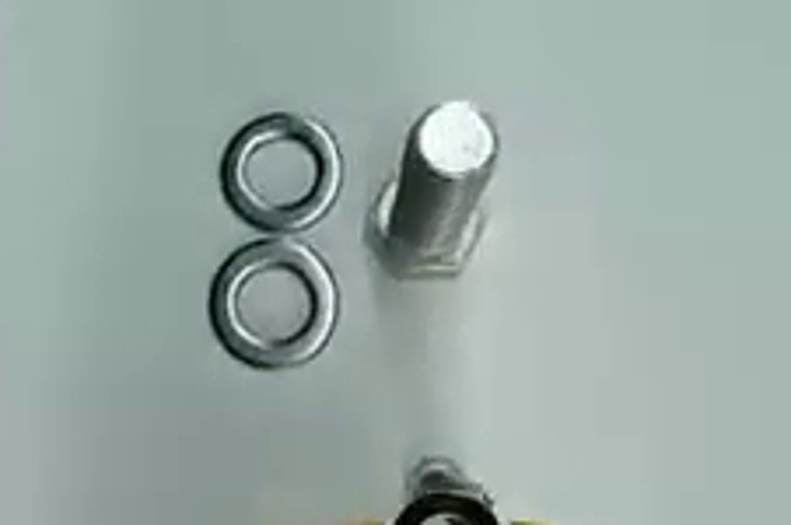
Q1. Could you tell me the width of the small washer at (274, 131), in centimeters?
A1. 3.5cm

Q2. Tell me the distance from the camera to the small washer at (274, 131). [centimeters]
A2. 21.8cm

